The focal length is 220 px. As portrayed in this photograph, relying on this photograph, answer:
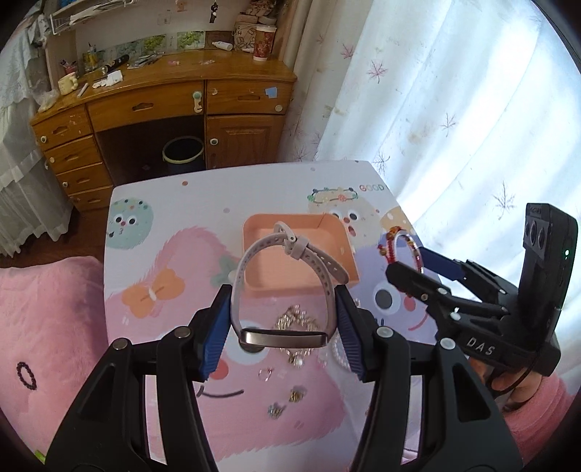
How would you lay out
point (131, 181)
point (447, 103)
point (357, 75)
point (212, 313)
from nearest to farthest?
point (212, 313) < point (447, 103) < point (357, 75) < point (131, 181)

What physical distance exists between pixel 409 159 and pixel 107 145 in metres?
1.16

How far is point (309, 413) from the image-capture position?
24.7cm

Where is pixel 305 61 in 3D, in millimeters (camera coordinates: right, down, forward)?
(80, -637, 678)

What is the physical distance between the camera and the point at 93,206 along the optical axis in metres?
0.91

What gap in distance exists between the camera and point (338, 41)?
470mm

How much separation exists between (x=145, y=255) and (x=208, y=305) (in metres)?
0.14

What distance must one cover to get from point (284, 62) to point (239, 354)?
1096mm

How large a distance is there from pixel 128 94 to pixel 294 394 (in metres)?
0.98

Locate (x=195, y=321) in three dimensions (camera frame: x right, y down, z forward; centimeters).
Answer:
(-3.4, 3.6, 7.6)

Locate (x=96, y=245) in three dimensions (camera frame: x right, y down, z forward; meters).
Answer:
(-1.010, 0.094, 0.878)

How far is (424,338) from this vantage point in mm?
342

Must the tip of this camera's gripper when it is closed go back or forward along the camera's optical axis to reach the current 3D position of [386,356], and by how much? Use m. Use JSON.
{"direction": "back", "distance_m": 0.075}

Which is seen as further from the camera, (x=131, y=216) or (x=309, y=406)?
(x=131, y=216)

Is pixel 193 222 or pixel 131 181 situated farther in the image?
pixel 131 181

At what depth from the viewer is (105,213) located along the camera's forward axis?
96.9cm

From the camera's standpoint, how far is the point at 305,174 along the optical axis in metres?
0.51

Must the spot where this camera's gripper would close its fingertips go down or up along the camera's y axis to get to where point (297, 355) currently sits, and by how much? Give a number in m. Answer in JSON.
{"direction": "down", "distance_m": 0.155}

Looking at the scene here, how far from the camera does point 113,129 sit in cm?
71.5

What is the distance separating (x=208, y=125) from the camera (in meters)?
0.80

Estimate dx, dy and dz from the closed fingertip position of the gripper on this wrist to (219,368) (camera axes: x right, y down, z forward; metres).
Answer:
(-0.093, 0.166, 0.134)

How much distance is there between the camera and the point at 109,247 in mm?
314

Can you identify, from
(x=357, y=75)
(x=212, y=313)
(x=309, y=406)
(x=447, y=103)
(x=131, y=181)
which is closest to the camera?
(x=212, y=313)

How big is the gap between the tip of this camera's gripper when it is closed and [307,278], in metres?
0.24

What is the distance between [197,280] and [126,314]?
0.14 metres

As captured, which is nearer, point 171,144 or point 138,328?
point 138,328

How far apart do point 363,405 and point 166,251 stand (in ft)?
1.38
